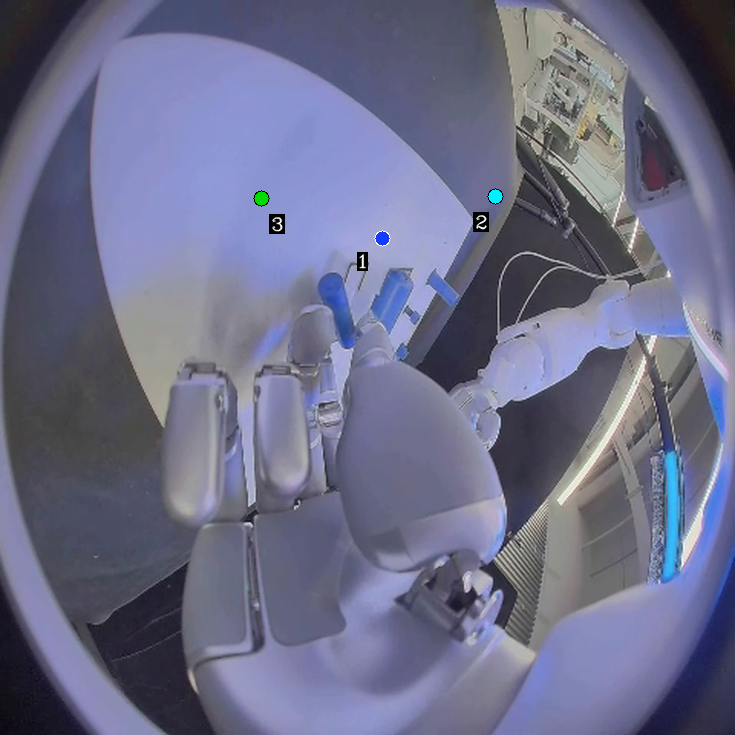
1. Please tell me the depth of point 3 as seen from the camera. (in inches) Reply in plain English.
2.6 inches, roughly.
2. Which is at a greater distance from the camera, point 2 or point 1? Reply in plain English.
Point 2 is farther.
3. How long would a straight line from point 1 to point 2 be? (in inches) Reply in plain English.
About 13.4 inches apart.
